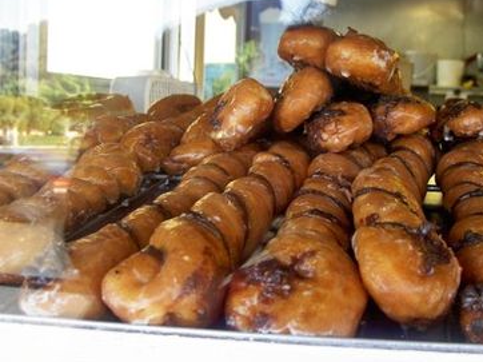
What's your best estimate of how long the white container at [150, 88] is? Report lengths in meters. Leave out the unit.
0.3
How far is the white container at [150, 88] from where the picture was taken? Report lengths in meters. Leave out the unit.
3.5
